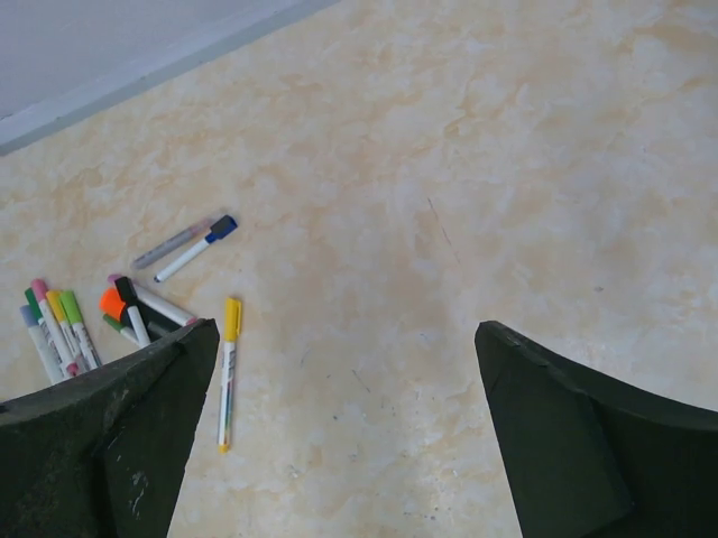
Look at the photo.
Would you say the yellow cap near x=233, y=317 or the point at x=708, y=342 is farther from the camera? the yellow cap near x=233, y=317
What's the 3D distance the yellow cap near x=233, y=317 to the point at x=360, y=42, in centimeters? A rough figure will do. approx. 30 cm
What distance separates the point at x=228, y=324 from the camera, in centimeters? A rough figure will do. approx. 41 cm
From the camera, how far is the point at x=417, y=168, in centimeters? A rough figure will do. approx. 39 cm
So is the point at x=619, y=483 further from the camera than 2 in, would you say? yes
